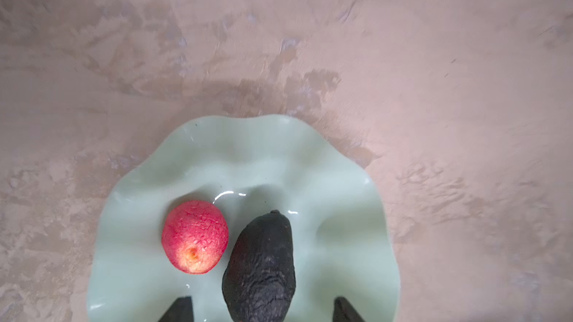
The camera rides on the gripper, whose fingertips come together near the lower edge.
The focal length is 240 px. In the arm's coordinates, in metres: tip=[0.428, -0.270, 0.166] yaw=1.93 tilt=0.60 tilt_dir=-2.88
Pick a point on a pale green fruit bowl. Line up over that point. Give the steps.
Pale green fruit bowl: pixel (348, 204)
Going straight down, the gripper lands at: (250, 260)
Error right in the picture ≈ 0.083 m
Error up in the picture ≈ 0.041 m
Picture right, in the arm's axes = (cos(yaw), sin(yaw)) = (cos(1.93), sin(1.93)) = (-0.352, 0.936)
Picture up, in the arm's axes = (-sin(yaw), cos(yaw)) = (-0.936, -0.352)
Move = error right × picture right + error up × picture up = 0.083 × (-0.352, 0.936) + 0.041 × (-0.936, -0.352) = (-0.068, 0.063) m
New position = tip + move = (0.428, -0.270) + (-0.068, 0.063) = (0.360, -0.207) m
Length of the move = √((-0.068)² + 0.063²) = 0.093 m
Lined up before moving (within 0.02 m)? 0.093 ≥ 0.02, so no
